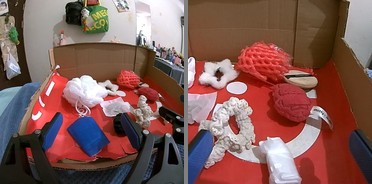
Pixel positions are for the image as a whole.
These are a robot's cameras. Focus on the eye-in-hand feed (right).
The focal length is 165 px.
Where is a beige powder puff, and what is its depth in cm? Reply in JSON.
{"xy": [301, 80], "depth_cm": 23.4}
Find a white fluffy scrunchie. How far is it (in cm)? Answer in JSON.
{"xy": [217, 73], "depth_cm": 26.0}
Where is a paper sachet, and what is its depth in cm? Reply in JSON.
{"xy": [194, 106], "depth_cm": 18.4}
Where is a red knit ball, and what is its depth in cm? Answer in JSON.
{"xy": [292, 102], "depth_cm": 17.9}
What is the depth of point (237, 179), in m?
0.129
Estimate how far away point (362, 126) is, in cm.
14.2
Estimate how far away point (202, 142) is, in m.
0.089
